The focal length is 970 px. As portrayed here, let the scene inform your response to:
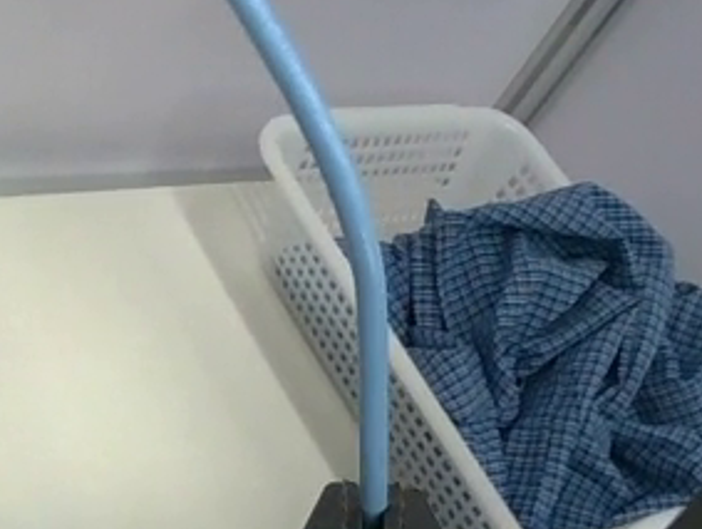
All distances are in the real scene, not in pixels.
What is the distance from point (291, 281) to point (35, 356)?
180 millimetres

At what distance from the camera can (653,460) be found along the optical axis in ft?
1.978

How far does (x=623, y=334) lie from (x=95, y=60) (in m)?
0.376

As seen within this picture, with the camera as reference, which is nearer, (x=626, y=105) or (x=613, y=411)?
(x=613, y=411)

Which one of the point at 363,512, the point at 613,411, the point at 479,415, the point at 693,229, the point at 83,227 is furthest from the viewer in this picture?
the point at 693,229

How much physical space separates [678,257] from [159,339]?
1.418ft

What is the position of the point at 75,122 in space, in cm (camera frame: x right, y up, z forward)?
(-18.1, 9.2, 66.2)

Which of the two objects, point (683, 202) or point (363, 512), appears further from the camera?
point (683, 202)

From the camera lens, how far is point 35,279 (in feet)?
2.009

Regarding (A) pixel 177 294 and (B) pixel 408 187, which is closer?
(A) pixel 177 294

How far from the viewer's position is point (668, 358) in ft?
2.130

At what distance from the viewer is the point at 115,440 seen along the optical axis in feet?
1.831

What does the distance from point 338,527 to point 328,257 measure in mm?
471

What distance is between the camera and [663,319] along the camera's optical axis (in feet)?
2.099

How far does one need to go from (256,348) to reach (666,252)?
0.942 feet

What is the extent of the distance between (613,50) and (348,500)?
75.8cm

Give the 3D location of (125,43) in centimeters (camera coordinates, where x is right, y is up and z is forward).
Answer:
(-14.0, 13.5, 62.8)

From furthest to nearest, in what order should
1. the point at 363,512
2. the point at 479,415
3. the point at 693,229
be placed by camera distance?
the point at 693,229, the point at 479,415, the point at 363,512

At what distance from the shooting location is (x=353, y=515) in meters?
0.128

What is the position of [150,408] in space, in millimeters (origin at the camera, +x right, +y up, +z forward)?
(-121, -87, 585)

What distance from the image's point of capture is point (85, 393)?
57.1cm

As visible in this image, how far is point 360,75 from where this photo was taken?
2.532 feet

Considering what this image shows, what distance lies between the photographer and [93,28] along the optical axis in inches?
23.88
